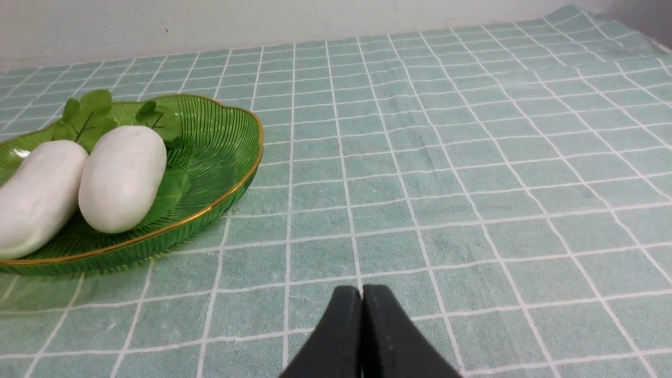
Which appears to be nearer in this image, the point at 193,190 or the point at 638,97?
the point at 193,190

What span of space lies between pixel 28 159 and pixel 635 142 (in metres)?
0.51

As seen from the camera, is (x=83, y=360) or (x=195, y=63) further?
(x=195, y=63)

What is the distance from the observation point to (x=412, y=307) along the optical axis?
29.6 centimetres

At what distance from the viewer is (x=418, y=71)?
611 millimetres

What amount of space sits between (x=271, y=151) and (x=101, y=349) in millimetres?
242

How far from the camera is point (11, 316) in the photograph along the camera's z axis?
0.31 metres

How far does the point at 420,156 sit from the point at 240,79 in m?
0.31

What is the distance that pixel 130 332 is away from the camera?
0.970ft

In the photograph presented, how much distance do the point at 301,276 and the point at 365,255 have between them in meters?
0.05

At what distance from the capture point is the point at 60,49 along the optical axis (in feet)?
2.41

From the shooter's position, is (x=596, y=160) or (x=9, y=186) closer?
(x=9, y=186)

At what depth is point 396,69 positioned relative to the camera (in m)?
0.62

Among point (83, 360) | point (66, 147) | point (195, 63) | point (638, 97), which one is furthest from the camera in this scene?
point (195, 63)

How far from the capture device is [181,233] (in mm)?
332

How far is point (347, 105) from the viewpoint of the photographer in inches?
21.44

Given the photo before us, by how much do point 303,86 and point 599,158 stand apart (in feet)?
1.14

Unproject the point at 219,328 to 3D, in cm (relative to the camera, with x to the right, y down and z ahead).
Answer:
(-7.8, 8.1, 29.3)

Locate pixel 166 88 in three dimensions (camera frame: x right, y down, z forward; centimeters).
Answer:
(-23.5, -14.2, 62.7)

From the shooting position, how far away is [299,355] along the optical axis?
83 mm

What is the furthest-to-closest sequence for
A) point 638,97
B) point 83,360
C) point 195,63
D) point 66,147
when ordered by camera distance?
1. point 195,63
2. point 638,97
3. point 66,147
4. point 83,360

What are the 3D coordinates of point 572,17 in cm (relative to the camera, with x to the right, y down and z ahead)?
(33.2, -26.5, 70.3)

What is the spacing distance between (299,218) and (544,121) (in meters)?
0.27
